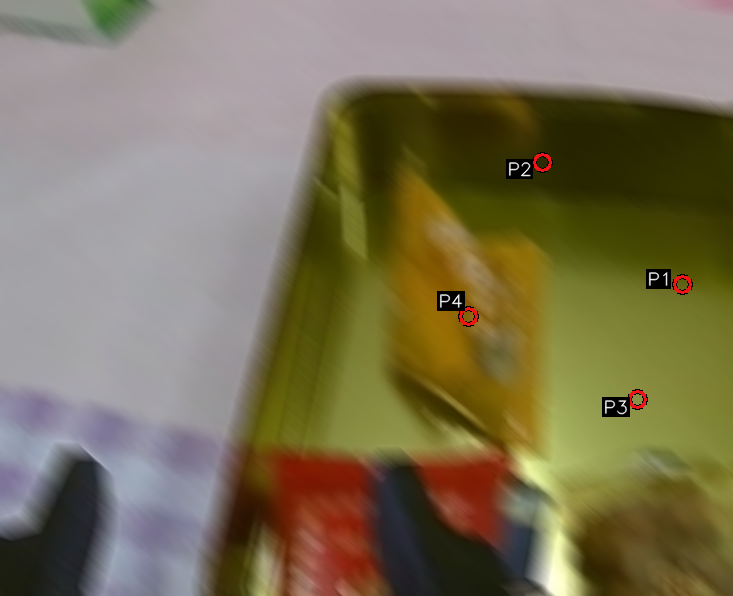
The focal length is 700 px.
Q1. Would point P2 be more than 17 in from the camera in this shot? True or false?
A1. False.

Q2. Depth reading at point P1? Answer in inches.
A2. 8.8 in.

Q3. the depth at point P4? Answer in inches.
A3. 7.3 in.

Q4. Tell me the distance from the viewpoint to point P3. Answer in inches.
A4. 8.0 in.

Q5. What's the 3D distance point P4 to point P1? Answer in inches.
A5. 3.6 in.

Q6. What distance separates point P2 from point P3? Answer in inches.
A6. 3.4 in.

